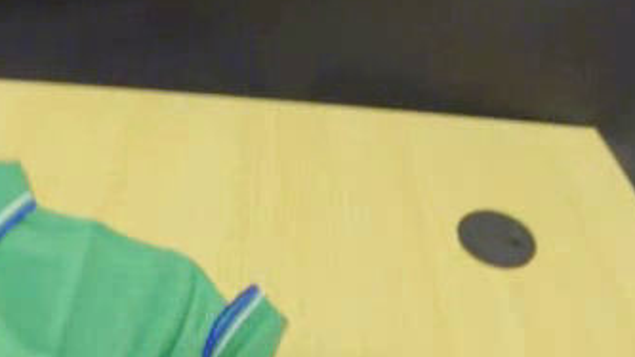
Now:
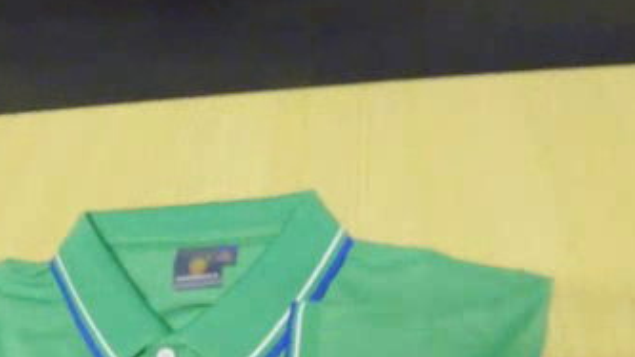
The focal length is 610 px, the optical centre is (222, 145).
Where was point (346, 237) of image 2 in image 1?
[30, 201]
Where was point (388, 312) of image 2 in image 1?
[47, 266]
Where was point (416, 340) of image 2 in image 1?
[66, 294]
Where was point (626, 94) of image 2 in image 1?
[352, 127]
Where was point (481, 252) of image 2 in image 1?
[145, 234]
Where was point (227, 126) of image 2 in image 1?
out of view
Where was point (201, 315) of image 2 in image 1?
out of view
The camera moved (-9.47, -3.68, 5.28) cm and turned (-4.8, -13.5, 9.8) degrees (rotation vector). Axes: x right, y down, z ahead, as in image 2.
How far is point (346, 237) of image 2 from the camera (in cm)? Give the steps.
In image 1: (30, 201)
Lens distortion: too large to triangulate
Depth ≈ 33.0 cm
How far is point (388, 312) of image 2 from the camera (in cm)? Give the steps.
In image 1: (47, 266)
Lens distortion: too large to triangulate
Depth ≈ 28.8 cm
